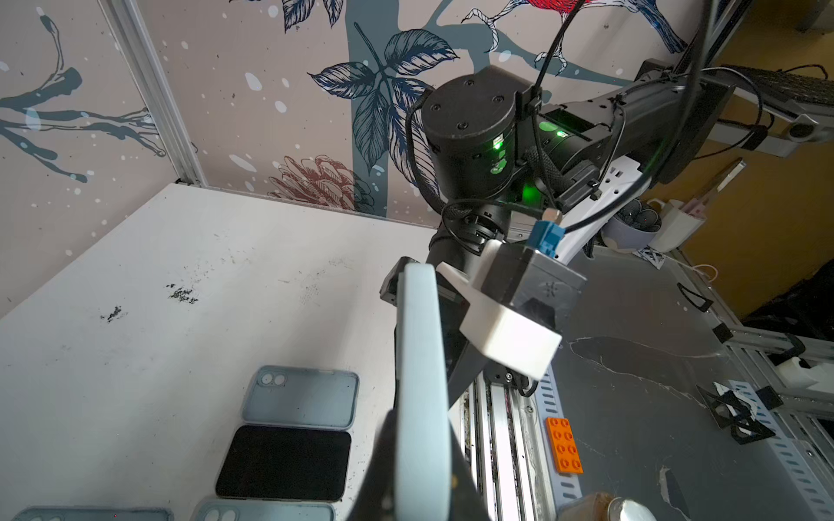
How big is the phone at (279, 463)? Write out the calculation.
True size: about 14.6 cm
Endpoints: (225, 460), (346, 467)
Size in the image = sqrt((346 - 225)^2 + (467 - 460)^2) = 121 px
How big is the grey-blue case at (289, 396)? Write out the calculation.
True size: about 15.1 cm
Endpoints: (248, 393), (355, 401)
Size in the image = sqrt((355 - 248)^2 + (401 - 393)^2) = 107 px
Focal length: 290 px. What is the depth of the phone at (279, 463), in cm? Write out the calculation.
Depth = focal length * true size / size in the image = 290 * 14.6 / 121 = 35.0 cm
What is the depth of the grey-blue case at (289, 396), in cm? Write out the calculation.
Depth = focal length * true size / size in the image = 290 * 15.1 / 107 = 40.9 cm
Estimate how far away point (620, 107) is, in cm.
28.0
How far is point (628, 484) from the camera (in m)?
0.399
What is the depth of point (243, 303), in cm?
51.2
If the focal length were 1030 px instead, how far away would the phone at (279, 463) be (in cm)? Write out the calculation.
Depth = focal length * true size / size in the image = 1030 * 14.6 / 121 = 124.3 cm
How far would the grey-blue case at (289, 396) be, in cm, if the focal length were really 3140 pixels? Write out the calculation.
Depth = focal length * true size / size in the image = 3140 * 15.1 / 107 = 443.1 cm
